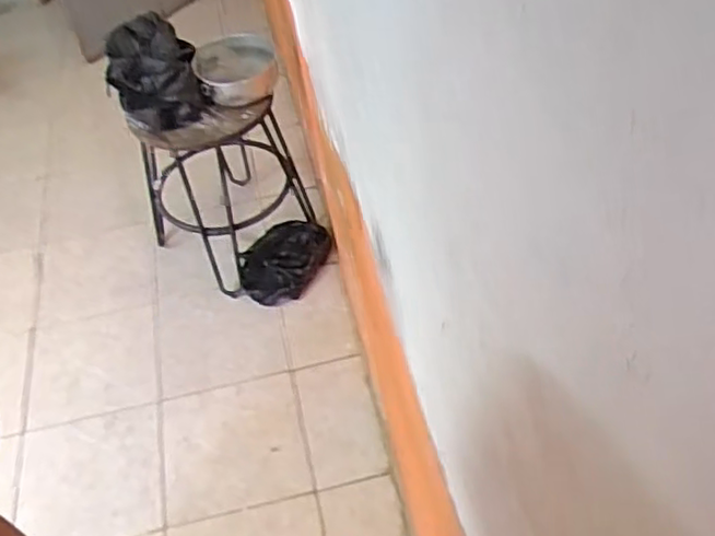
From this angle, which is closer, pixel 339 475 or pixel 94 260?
pixel 339 475

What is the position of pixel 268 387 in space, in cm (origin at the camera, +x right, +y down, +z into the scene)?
(-20.9, 28.1, 170.4)

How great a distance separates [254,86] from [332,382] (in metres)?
0.696

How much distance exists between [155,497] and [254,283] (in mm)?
593

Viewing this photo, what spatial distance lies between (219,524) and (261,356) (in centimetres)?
43.0

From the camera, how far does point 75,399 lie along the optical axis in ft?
5.669

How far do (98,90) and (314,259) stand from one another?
1.174 metres

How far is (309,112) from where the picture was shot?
1.826 m

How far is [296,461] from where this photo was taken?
61.33 inches

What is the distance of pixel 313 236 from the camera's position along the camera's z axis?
76.36 inches

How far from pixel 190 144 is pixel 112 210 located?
0.632 metres

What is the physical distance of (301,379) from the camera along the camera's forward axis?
1.692 metres

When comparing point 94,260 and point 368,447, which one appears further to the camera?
point 94,260

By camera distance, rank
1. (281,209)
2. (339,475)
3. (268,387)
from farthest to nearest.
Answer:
(281,209) > (268,387) > (339,475)

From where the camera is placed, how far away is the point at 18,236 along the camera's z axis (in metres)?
2.149

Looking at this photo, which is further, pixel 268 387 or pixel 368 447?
pixel 268 387

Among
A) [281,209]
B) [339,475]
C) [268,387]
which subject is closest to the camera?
[339,475]

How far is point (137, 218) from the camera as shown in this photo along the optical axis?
6.832 ft

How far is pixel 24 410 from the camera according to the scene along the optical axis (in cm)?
163.7

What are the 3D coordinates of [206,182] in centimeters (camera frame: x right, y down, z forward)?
(-44.6, -25.3, 214.2)

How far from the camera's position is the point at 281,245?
1.929 m

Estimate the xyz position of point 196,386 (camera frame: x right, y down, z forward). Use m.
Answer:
(-0.385, 0.283, 1.737)

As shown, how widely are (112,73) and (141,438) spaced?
0.802m
